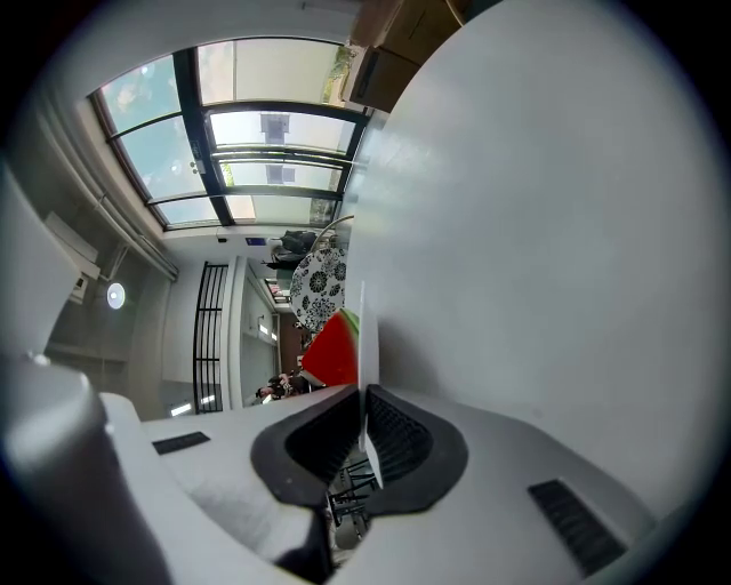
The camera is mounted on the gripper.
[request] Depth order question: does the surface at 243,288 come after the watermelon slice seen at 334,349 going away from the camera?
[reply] yes
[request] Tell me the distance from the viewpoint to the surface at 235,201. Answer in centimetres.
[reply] I'd say 269.2 centimetres.
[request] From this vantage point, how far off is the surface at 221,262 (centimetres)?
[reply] It's about 370.1 centimetres away.
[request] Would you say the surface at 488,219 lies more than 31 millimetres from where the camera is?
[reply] yes
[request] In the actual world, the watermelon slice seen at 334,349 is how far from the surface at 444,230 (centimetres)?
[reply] They're about 11.8 centimetres apart.
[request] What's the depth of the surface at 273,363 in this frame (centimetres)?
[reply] I'd say 477.6 centimetres.
